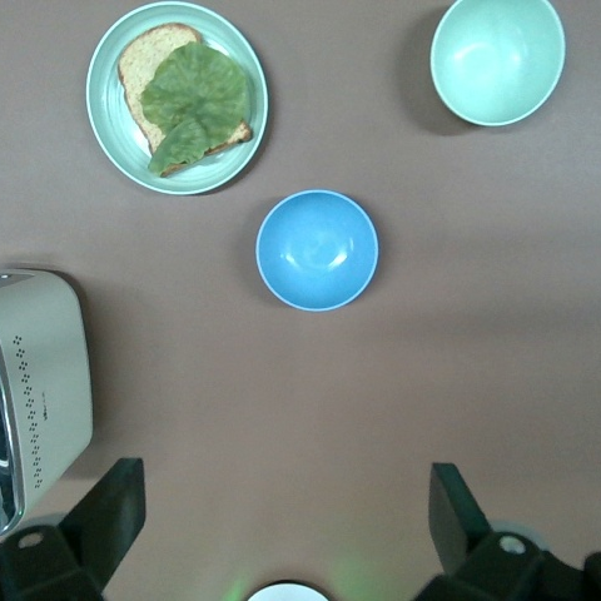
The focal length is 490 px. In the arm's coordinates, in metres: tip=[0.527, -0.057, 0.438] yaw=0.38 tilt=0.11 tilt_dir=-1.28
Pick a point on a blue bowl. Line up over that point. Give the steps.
Blue bowl: pixel (318, 241)
Going straight down, the gripper lands at: (313, 286)
Offset right in the picture ≈ 0.007 m
Offset up in the picture ≈ 0.053 m
Picture right, in the arm's axes = (cos(yaw), sin(yaw)) = (cos(0.38), sin(0.38)) = (0.929, 0.371)
Picture up, in the arm's axes = (-sin(yaw), cos(yaw)) = (-0.371, 0.929)
Move = offset right × picture right + offset up × picture up = 0.007 × (0.929, 0.371) + 0.053 × (-0.371, 0.929) = (-0.013, 0.052) m
New position = tip + move = (0.527, -0.057) + (-0.013, 0.052) = (0.514, -0.005) m
Length of the move = √((-0.013)² + 0.052²) = 0.054 m
Lined up already (within 0.02 m)? 0.054 ≥ 0.02, so no
